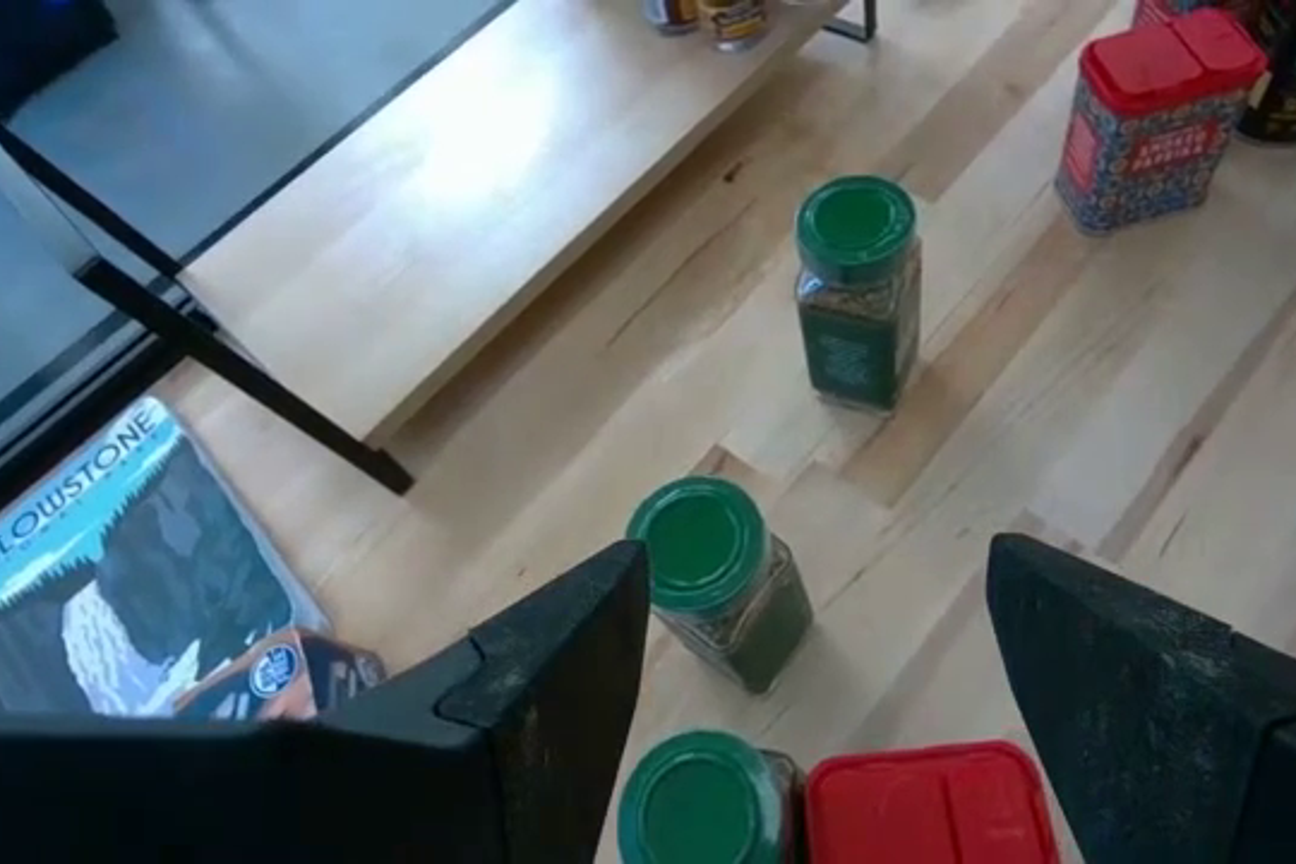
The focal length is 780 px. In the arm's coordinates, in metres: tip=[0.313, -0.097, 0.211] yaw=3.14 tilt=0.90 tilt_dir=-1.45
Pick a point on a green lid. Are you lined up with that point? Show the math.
Green lid: at (697, 524)
Spot straight below the gripper: (846, 748)
Error right in the picture ≈ -0.040 m
Error up in the picture ≈ 0.062 m
Picture right, in the arm's axes = (cos(yaw), sin(yaw)) = (cos(3.14), sin(3.14)) = (-1.000, 0.002)
Picture up, in the arm's axes = (-sin(yaw), cos(yaw)) = (-0.002, -1.000)
Move = error right * picture right + error up * picture up = -0.040 * (-1.000, 0.002) + 0.062 * (-0.002, -1.000) = (0.040, -0.062) m
Target = tip + move = (0.313, -0.097) + (0.040, -0.062) = (0.353, -0.159) m
Length of the move = sqrt(0.040^2 + (-0.062)^2) = 0.074 m
Lined up (within 0.02 m)? 0.074 >= 0.02, so no
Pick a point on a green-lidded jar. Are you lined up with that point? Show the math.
Green-lidded jar: at (728, 596)
Spot straight below the gripper: (846, 748)
Error right in the picture ≈ -0.031 m
Error up in the picture ≈ 0.039 m
Picture right, in the arm's axes = (cos(yaw), sin(yaw)) = (cos(3.14), sin(3.14)) = (-1.000, 0.002)
Picture up, in the arm's axes = (-sin(yaw), cos(yaw)) = (-0.002, -1.000)
Move = error right * picture right + error up * picture up = -0.031 * (-1.000, 0.002) + 0.039 * (-0.002, -1.000) = (0.031, -0.039) m
Target = tip + move = (0.313, -0.097) + (0.031, -0.039) = (0.344, -0.136) m
Length of the move = sqrt(0.031^2 + (-0.039)^2) = 0.050 m
Lined up (within 0.02 m)? 0.050 >= 0.02, so no
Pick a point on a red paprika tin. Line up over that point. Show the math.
Red paprika tin: at (1167, 73)
Spot straight below the gripper: (846, 748)
Error right in the picture ≈ 0.156 m
Error up in the picture ≈ 0.261 m
Picture right, in the arm's axes = (cos(yaw), sin(yaw)) = (cos(3.14), sin(3.14)) = (-1.000, 0.002)
Picture up, in the arm's axes = (-sin(yaw), cos(yaw)) = (-0.002, -1.000)
Move = error right * picture right + error up * picture up = 0.156 * (-1.000, 0.002) + 0.261 * (-0.002, -1.000) = (-0.157, -0.261) m
Target = tip + move = (0.313, -0.097) + (-0.157, -0.261) = (0.156, -0.358) m
Length of the move = sqrt((-0.157)^2 + (-0.261)^2) = 0.305 m
Lined up before the move (within 0.02 m)? 0.305 >= 0.02, so no
